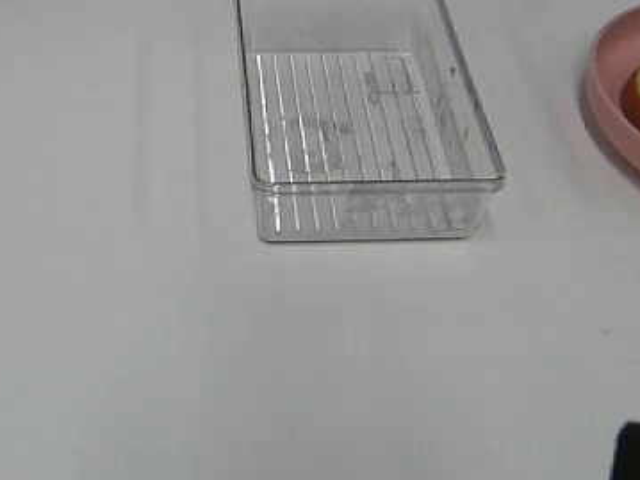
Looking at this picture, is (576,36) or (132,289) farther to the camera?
(576,36)

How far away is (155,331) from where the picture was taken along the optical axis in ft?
1.422

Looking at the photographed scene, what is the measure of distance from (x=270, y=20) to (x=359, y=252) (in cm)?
19.1

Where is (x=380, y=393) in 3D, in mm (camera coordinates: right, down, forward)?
(29, 73, 423)

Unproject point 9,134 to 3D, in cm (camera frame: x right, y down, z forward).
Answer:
(-18.6, -6.3, 51.7)

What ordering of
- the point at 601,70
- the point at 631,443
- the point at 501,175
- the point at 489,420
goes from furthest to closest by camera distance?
the point at 601,70 > the point at 501,175 > the point at 489,420 > the point at 631,443

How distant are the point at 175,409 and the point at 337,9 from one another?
0.992 ft

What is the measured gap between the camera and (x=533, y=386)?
43.5 centimetres

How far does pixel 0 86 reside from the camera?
1.786ft

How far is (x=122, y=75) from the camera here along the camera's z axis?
1.848ft

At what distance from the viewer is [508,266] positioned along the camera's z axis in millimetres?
486

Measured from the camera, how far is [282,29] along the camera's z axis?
0.590 m

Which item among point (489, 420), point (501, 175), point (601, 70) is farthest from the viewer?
point (601, 70)

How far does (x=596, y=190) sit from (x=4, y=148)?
349mm

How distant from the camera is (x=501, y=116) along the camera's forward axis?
0.570 meters

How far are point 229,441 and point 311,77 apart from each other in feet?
0.903

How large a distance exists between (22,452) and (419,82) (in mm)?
346

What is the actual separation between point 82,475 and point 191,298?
4.28 inches

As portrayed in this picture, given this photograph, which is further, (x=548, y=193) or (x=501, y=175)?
(x=548, y=193)

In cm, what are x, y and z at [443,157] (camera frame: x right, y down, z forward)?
(7.4, -4.9, 53.9)

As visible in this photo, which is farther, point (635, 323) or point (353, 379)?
point (635, 323)

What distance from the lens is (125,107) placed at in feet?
1.781

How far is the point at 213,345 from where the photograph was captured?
1.416 ft
